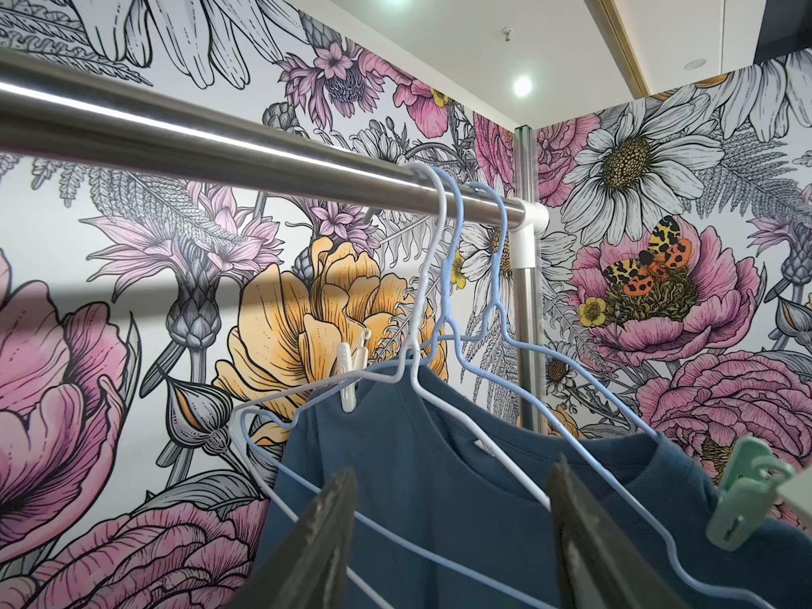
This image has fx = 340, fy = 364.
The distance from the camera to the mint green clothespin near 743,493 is 15.3 centimeters.
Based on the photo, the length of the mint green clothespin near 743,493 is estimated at 5.2 centimeters.
